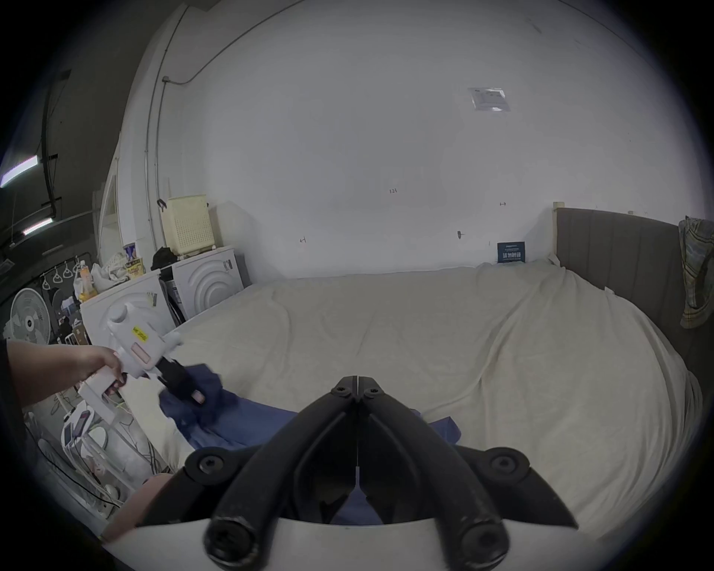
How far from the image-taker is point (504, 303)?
1.872 ft

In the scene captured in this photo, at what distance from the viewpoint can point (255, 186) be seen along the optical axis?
4.451 feet

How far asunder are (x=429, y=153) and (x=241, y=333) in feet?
4.096

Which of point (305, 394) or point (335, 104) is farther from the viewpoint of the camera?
point (335, 104)

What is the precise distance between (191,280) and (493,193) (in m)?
1.877

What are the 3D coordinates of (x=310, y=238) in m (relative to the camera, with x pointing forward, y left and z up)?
(1.356, 0.306, 0.311)

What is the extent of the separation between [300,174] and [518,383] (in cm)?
146.6

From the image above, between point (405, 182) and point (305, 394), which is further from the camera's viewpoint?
point (405, 182)

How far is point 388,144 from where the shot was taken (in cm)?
100.8

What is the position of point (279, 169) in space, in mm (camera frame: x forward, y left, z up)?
(1256, 537, 805)

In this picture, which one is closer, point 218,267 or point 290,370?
point 290,370

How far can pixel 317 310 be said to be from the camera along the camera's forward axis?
2.648 feet

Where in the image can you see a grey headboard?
(617, 247)

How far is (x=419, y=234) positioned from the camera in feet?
3.707

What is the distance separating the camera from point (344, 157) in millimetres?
1110

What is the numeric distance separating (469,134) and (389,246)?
0.812 m

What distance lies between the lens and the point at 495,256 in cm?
102.4

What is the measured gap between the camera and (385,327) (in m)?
0.603
